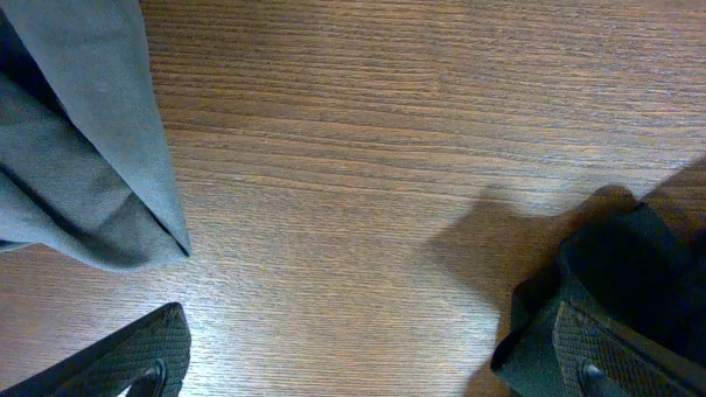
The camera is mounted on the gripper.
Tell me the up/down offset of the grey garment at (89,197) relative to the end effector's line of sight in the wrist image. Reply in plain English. 1.2 centimeters up in the wrist view.
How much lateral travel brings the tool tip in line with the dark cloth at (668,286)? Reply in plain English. 15.0 centimeters right.
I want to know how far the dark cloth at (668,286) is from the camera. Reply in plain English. 19.1 centimeters, roughly.
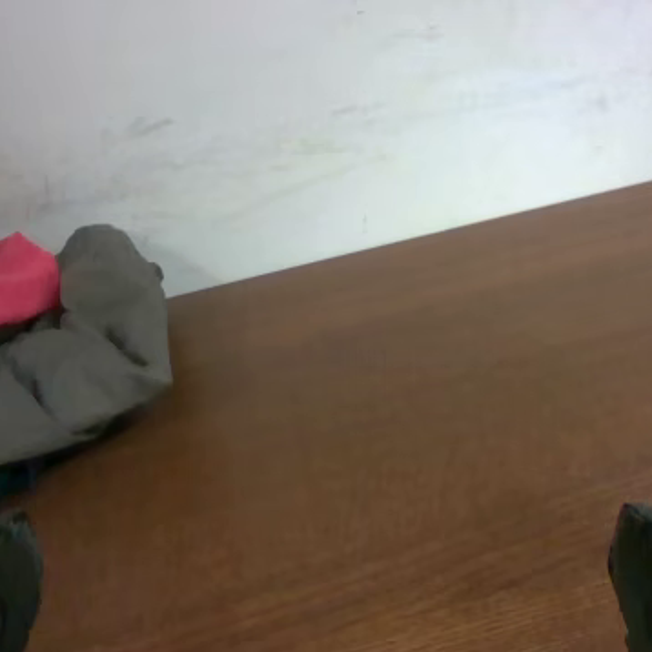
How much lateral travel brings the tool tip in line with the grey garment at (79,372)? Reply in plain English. 16.2 centimeters left.
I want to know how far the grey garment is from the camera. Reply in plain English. 38.0 centimeters, roughly.
